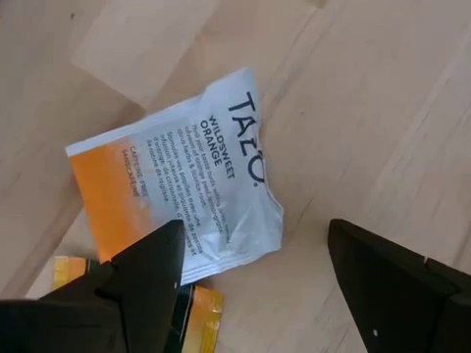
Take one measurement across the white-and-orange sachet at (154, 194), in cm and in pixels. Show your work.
Actual size ≈ 7.3 cm
Edges: (87, 216), (263, 161)
Size in the image = √((263 - 87)² + (216 - 161)²) = 184 px
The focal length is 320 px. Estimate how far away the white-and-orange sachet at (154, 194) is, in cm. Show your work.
Distance from the camera = focal length · actual size / size in the image = 320 · 7.3 / 184 = 12.7 cm
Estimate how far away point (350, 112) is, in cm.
12.1
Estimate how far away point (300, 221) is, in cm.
11.8
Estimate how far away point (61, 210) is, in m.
0.134
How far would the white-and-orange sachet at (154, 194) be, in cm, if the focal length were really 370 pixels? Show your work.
Distance from the camera = focal length · actual size / size in the image = 370 · 7.3 / 184 = 14.7 cm
